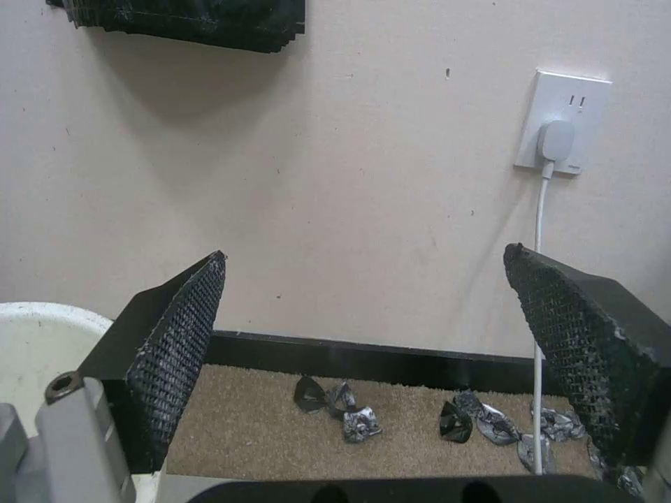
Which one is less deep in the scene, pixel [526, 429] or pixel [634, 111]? pixel [634, 111]
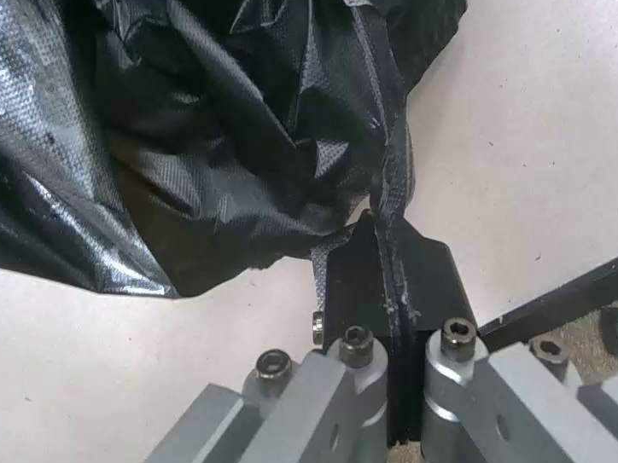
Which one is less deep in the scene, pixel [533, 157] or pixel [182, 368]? pixel [533, 157]
